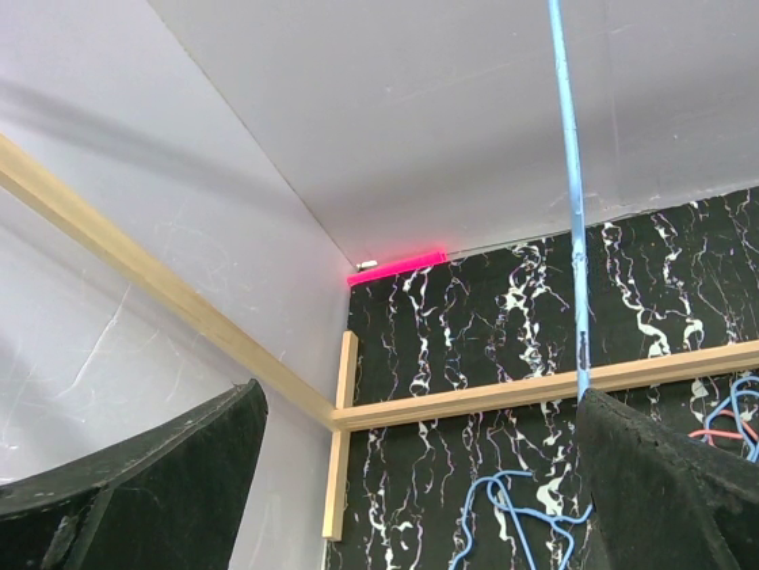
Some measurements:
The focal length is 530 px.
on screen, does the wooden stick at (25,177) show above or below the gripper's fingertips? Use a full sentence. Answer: The wooden stick at (25,177) appears above the gripper's fingertips in the picture.
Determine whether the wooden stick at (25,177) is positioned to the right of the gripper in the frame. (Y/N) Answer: N
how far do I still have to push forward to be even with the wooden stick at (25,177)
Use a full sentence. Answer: The remaining forward travel before the fingers are even with the wooden stick at (25,177) is 0.203m.
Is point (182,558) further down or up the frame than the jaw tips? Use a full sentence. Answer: In the frame, point (182,558) appears further down.
